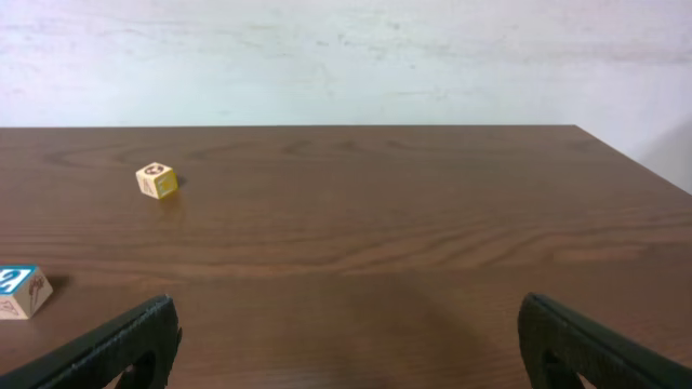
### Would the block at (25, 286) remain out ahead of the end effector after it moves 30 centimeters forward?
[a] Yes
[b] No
[b]

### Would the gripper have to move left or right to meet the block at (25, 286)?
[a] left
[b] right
[a]

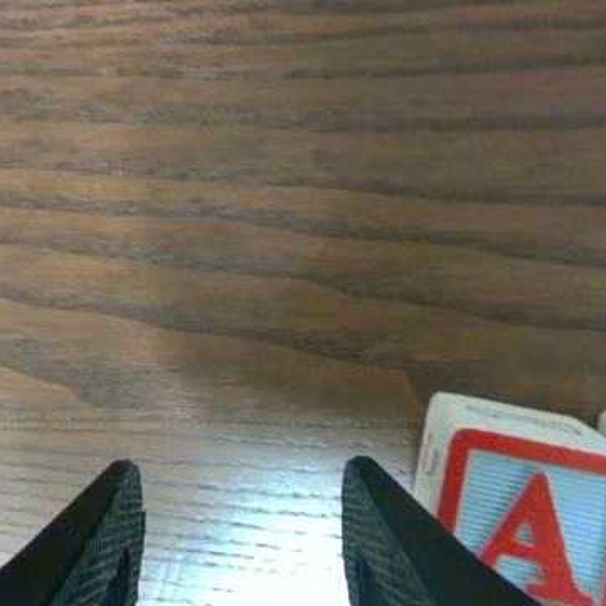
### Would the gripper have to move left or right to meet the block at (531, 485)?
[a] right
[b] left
[a]

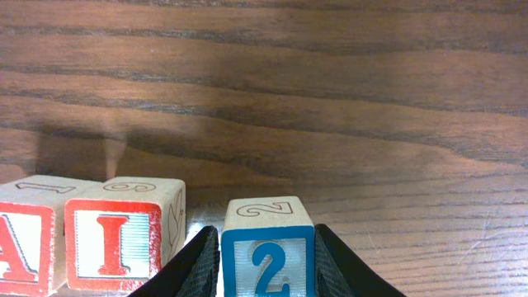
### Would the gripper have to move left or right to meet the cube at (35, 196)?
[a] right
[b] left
[b]

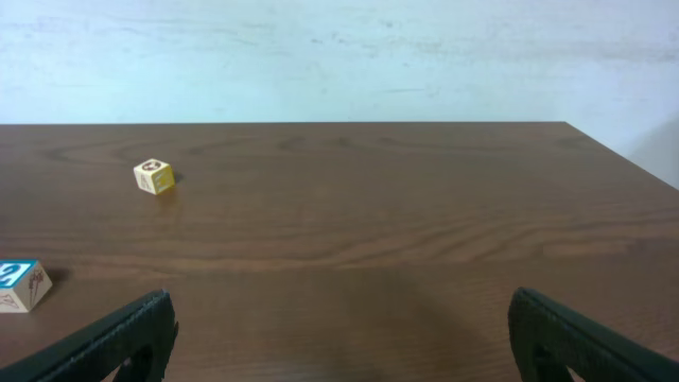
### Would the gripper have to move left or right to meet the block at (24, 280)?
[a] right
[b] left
[b]

